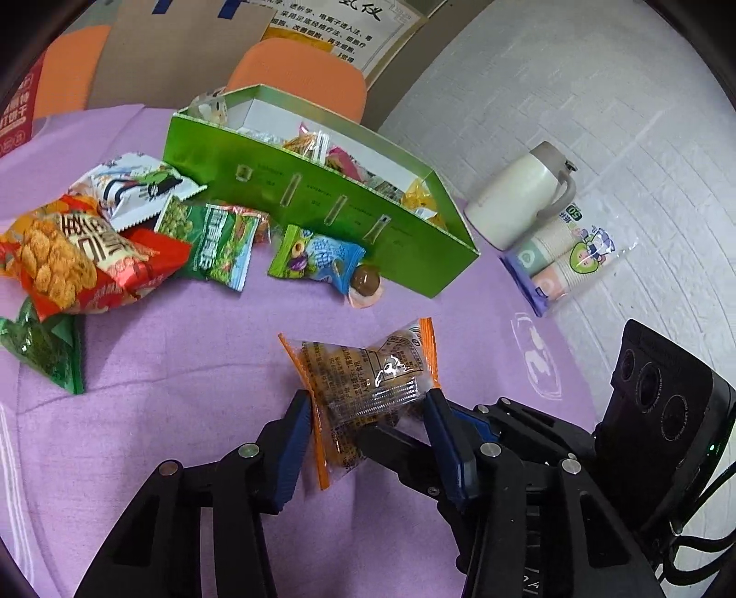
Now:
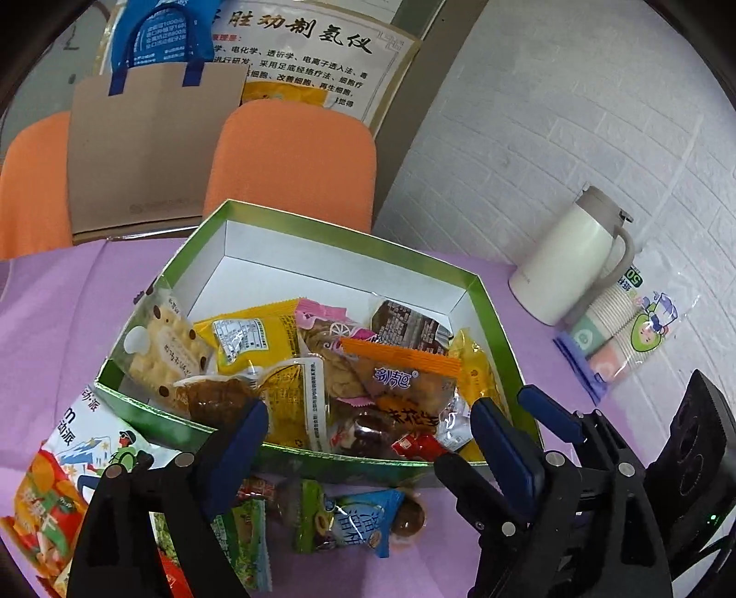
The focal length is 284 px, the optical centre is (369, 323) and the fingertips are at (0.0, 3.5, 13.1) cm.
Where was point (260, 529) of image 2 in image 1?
[249, 235]
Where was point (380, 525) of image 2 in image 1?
[345, 259]
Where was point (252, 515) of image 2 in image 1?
[246, 225]
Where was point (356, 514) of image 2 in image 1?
[327, 242]
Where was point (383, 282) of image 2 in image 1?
[360, 155]
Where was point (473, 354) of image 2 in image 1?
[424, 196]
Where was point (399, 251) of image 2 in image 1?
[375, 138]
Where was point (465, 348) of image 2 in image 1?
[417, 192]
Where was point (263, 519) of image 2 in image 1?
[253, 231]
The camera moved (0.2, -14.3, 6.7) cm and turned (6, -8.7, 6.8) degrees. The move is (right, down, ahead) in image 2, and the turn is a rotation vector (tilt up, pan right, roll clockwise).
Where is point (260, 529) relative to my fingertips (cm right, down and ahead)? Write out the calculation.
Match in image 1: (249, 235)
Lens distortion: too large to triangulate
Depth by eye ≈ 11.3 cm
Right of the camera ≈ -5.8 cm
Down from the camera ≈ 11.0 cm
Offset = (right, down, depth) - fingertips = (-5.8, 11.0, 11.3) - (0.0, 3.5, 13.1) = (-5.8, 7.5, -1.8) cm
If I closed now, would that point be between the fingertips? no
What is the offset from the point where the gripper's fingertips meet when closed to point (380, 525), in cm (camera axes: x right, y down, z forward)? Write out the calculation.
Match in image 1: (345, 259)
Lens distortion: too large to triangulate
Depth by eye ≈ 13.7 cm
Right of the camera ≈ 0.7 cm
Down from the camera ≈ 12.0 cm
Offset = (right, down, depth) - fingertips = (0.7, 12.0, 13.7) - (0.0, 3.5, 13.1) = (0.7, 8.5, 0.6) cm
If I closed now, would that point be between the fingertips? no
